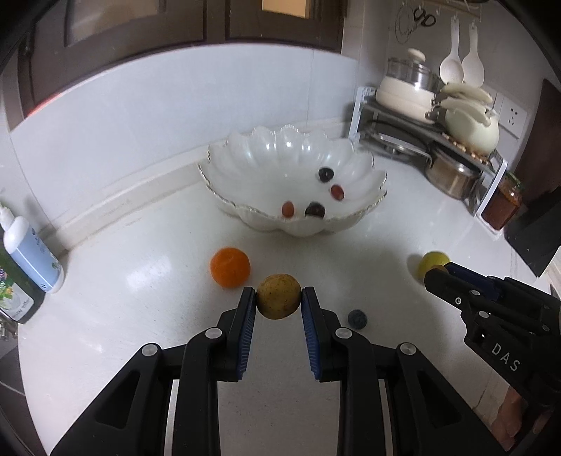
**If the dark berry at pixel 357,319 were turned to face the orange at pixel 230,268, would it be facing to the left or right in the photo? Answer in JSON.**
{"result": "left"}

**To keep the dark berry from colliding with the orange at pixel 230,268, which sideways direction in the image should it not be moved, right or left? Answer in JSON.**
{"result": "left"}

**Would the yellow-green fruit at pixel 279,290 lead if the yellow-green fruit at pixel 279,290 and the dark berry got reeled in toward the camera together? Answer in JSON.**
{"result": "yes"}

**Is the claim 'the yellow-green fruit at pixel 279,290 is nearer the camera than the dark berry' false? Answer in JSON.**
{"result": "no"}

